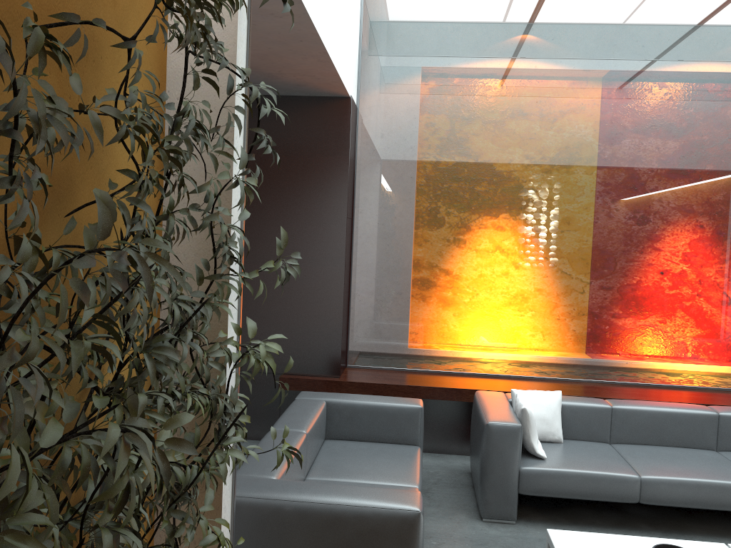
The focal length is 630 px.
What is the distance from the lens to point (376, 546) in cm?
269

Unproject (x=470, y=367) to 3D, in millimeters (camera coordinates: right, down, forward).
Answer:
(964, 865, 5835)

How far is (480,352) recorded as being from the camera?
5.82 metres

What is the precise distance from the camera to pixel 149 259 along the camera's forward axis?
4.02ft

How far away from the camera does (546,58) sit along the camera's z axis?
5641 mm

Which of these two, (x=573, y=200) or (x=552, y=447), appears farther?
(x=573, y=200)

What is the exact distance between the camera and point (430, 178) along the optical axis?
19.0 ft

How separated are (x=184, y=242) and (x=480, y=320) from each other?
3978 mm

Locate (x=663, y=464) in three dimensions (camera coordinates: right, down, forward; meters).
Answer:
(1.99, 1.27, 4.22)

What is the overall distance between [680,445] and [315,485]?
3.10m

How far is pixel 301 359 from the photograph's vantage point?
5.48 meters

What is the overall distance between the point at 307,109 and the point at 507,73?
1.84 meters

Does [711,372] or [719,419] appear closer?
[719,419]

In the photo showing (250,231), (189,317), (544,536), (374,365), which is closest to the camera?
(189,317)

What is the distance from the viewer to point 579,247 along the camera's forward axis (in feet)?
18.7

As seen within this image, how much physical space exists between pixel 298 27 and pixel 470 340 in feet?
10.7

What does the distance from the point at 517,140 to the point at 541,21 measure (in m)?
1.07

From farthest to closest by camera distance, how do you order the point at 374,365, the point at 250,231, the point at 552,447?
the point at 374,365 > the point at 250,231 > the point at 552,447

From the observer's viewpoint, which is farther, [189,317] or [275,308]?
[275,308]

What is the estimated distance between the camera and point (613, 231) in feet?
18.6

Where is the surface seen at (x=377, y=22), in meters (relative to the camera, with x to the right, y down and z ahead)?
(0.11, -2.29, 5.76)

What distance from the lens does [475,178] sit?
575cm

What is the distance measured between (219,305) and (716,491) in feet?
11.7
